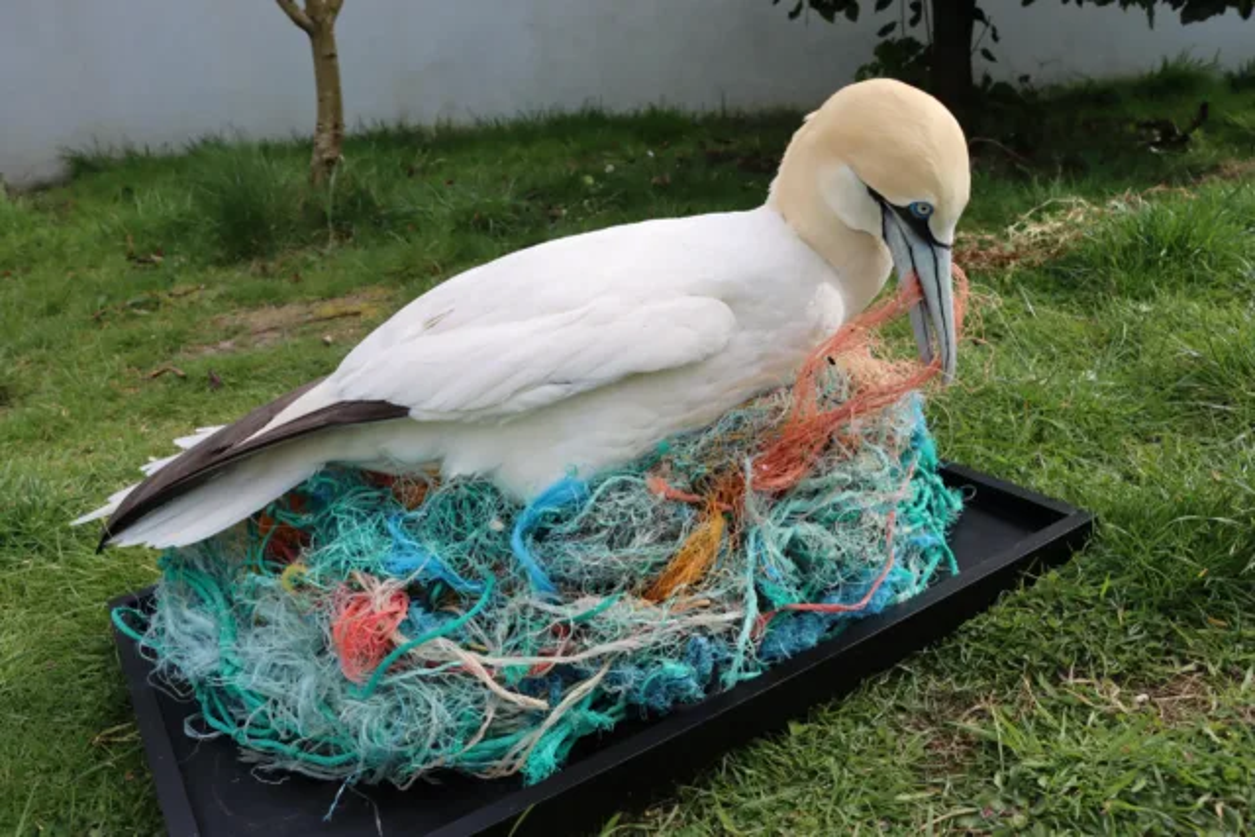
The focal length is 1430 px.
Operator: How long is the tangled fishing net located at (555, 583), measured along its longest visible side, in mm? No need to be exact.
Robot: 620
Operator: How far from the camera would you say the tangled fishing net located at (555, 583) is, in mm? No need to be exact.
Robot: 1100
